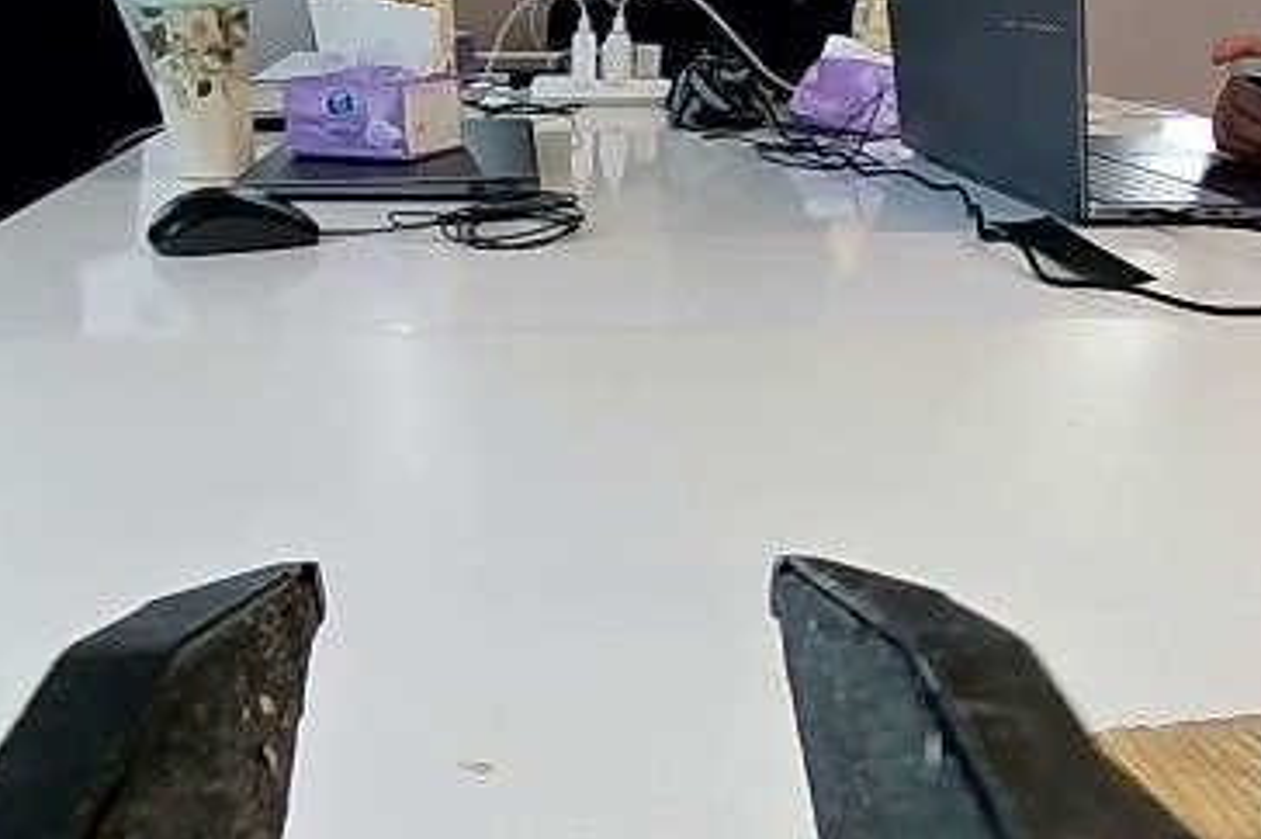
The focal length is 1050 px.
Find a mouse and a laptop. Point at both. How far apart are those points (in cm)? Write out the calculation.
Mouse: pixel (226, 223), depth ≈ 65.5 cm
Laptop: pixel (1041, 19), depth ≈ 69.5 cm
Difference in the image plane ≈ 54.5 cm
Depth difference = 69.5 - 65.5 = 4.0 cm
Distance = √(difference in the image plane² + depth difference²) = √(54.5² + 4.0²) = 54.6 cm
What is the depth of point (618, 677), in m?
0.271
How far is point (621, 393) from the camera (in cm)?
44.8
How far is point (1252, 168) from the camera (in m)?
0.865
